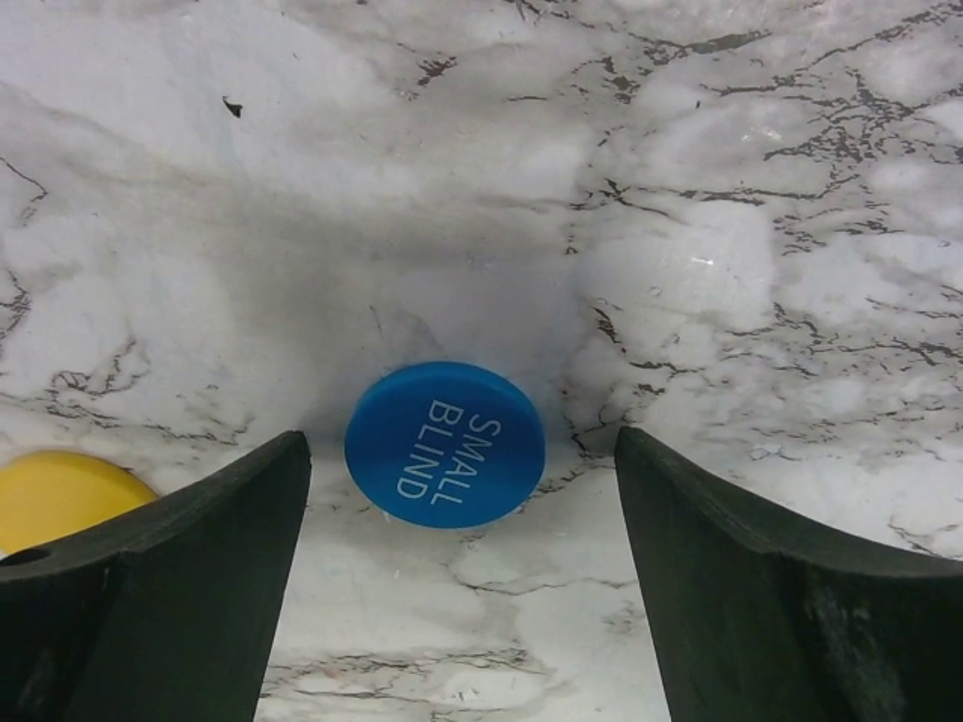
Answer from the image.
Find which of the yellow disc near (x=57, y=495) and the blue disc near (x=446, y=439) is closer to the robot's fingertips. blue disc
